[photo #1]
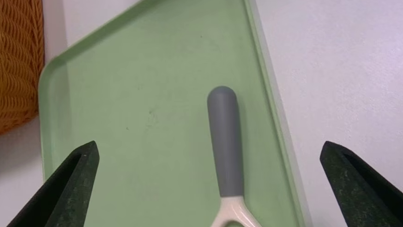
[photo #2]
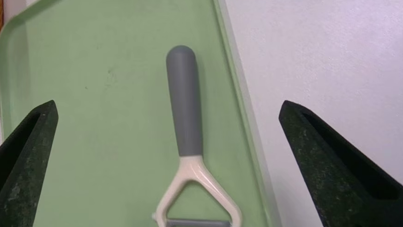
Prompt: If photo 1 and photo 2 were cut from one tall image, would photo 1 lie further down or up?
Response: up

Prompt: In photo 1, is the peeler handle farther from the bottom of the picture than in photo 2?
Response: no

